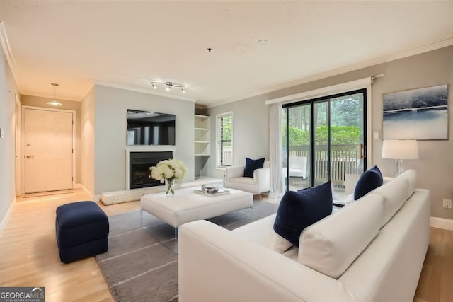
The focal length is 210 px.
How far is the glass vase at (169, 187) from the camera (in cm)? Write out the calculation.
Endpoints: (169, 180), (170, 196)
Actual span ≈ 23.0 cm
Apparent span = √((170 - 169)² + (196 - 180)²) = 16 px
Depth = focal length × actual span / apparent span = 210 × 23.0 / 16 = 301.9 cm
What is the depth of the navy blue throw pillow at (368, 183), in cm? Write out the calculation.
Endpoints: (353, 192), (382, 176)
Actual span ≈ 30.0 cm
Apparent span = √((382 - 353)² + (192 - 176)²) = 33 px
Depth = focal length × actual span / apparent span = 210 × 30.0 / 33 = 190.9 cm
